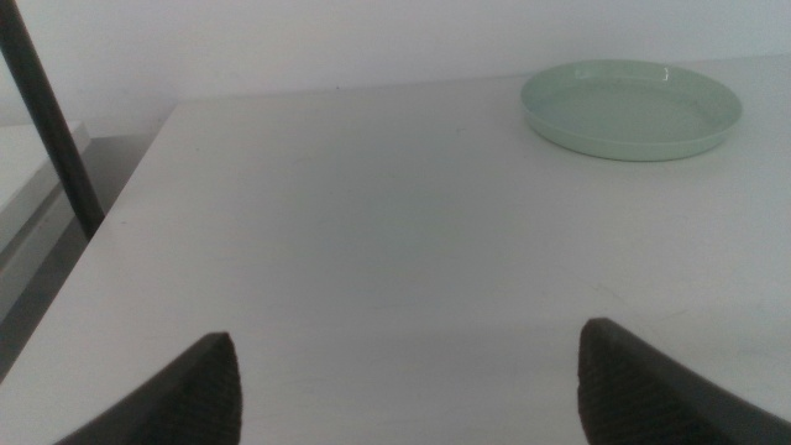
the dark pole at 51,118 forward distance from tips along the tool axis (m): 0.272
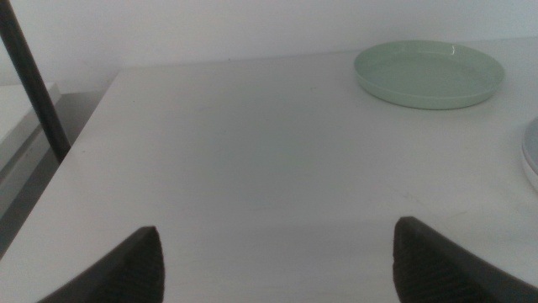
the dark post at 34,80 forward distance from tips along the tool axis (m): 0.271
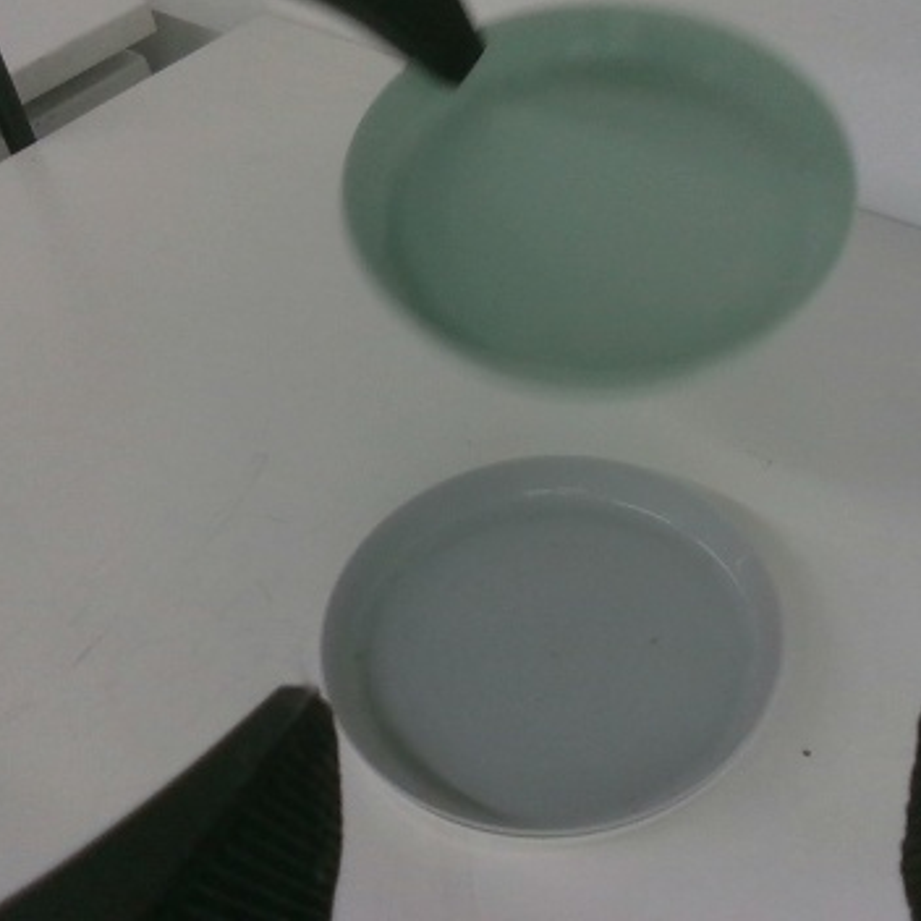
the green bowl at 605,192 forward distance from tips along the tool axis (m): 0.333
